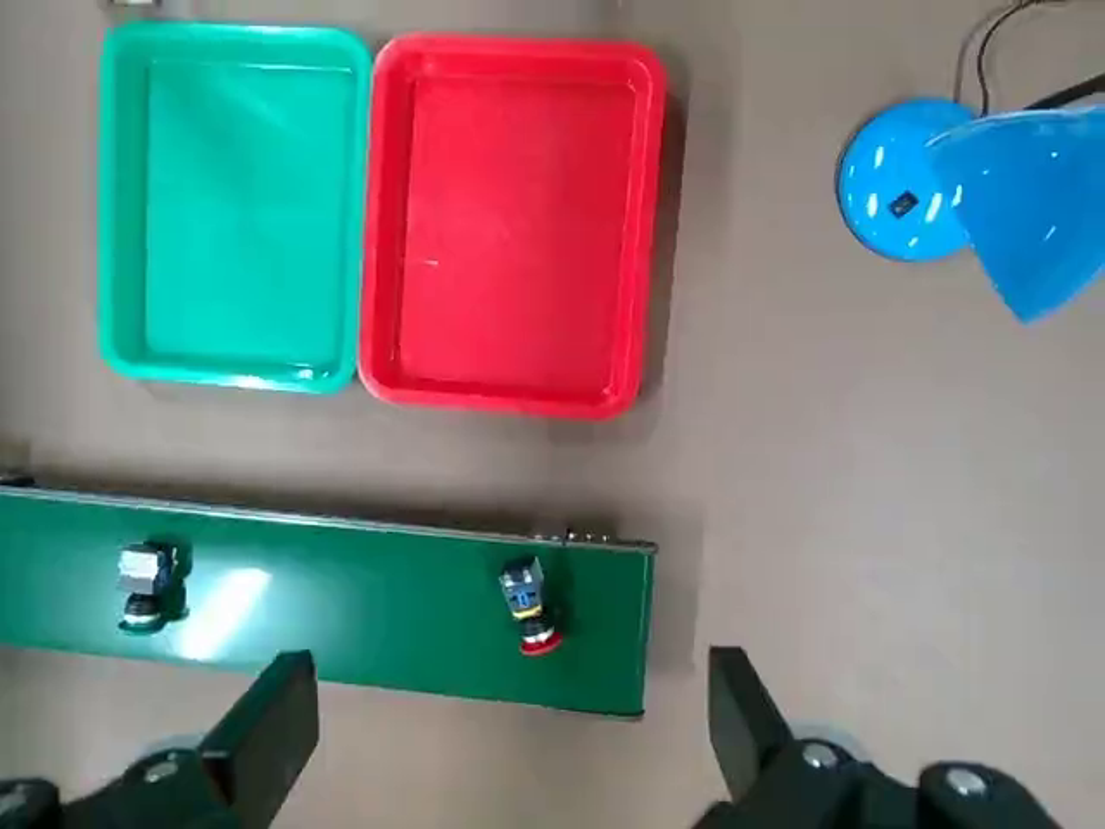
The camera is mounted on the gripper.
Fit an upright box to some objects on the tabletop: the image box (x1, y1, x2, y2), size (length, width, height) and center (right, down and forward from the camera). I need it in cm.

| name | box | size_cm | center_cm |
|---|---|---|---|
| red plastic tray | [359, 35, 666, 420] | [32.6, 25.8, 3.2] | [-3.9, -16.8, 61.7] |

